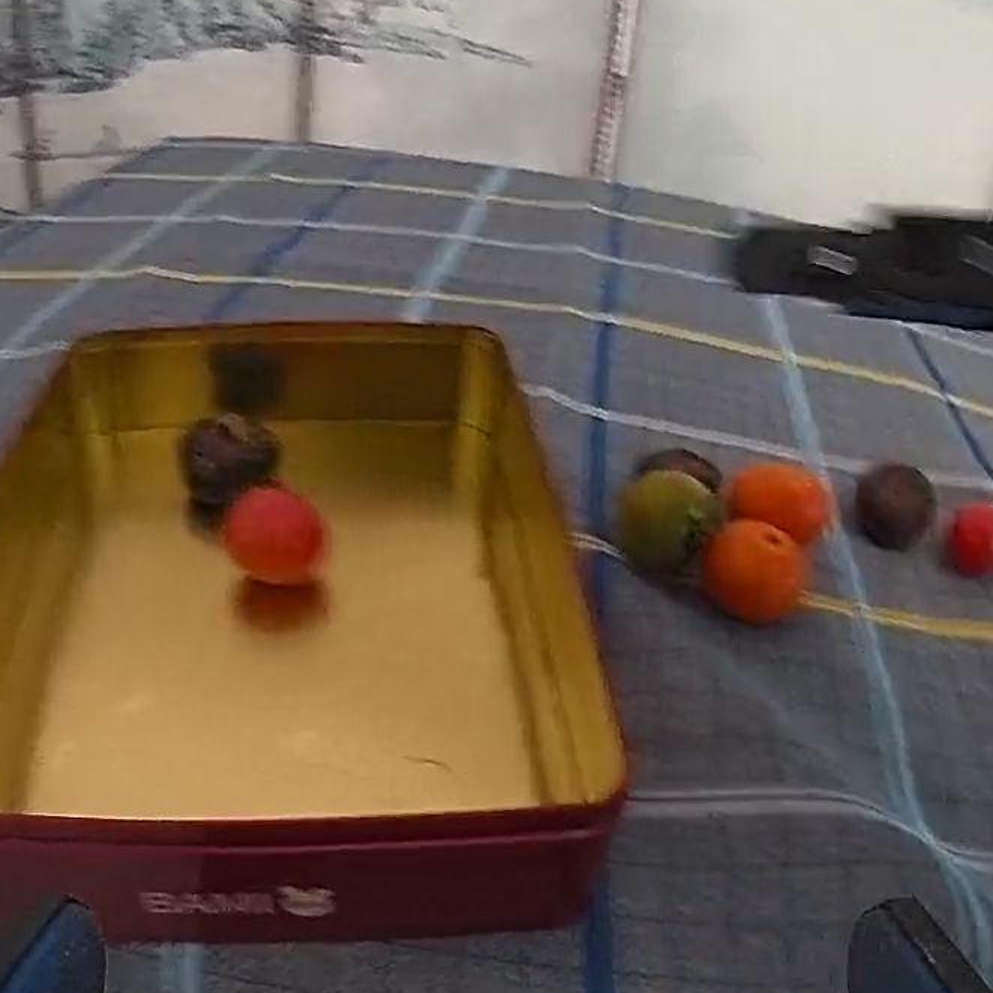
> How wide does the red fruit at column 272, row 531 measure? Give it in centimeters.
3.4 centimeters.
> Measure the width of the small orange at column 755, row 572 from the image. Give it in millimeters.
37 millimeters.
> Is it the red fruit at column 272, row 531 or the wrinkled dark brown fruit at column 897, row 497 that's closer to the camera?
The red fruit.
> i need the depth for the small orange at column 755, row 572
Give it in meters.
0.301 meters.
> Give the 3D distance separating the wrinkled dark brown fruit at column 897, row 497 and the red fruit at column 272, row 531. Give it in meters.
0.249 meters.
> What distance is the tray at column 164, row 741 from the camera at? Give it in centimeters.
25.4 centimeters.
